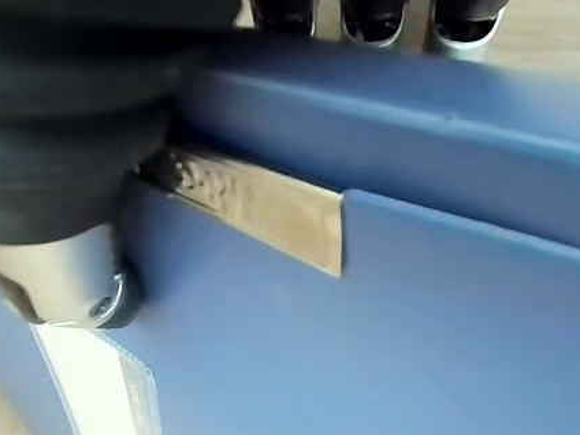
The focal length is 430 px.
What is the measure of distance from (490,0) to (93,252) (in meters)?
0.092

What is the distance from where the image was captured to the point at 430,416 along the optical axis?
0.072 metres

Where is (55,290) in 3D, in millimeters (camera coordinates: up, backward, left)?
(-14, -81, 45)

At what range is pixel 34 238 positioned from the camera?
0.069 m

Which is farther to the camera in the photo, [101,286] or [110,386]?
[110,386]

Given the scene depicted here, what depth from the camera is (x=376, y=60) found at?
6.3 cm

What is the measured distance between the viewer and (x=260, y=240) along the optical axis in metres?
0.070

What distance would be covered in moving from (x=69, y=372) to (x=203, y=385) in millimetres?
76

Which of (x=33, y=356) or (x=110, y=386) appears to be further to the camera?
(x=33, y=356)

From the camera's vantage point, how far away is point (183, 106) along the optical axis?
0.067 metres

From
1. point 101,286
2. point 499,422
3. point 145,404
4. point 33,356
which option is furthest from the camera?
point 33,356

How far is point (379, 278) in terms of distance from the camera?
0.063 m

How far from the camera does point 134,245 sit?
0.090m

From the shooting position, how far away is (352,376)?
76 millimetres

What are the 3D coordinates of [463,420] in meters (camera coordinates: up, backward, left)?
(-0.031, -0.069, -0.027)

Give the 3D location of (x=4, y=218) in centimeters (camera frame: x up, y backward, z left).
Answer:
(0.0, -6.5, 4.5)

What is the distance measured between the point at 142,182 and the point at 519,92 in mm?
60

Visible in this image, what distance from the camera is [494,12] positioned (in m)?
0.094

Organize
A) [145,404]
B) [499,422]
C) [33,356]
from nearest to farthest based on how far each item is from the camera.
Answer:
[499,422]
[145,404]
[33,356]

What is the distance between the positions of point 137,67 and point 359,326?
50mm

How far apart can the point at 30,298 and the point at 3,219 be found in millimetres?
25

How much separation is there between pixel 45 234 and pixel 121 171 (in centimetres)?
1.7

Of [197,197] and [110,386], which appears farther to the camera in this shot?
[110,386]
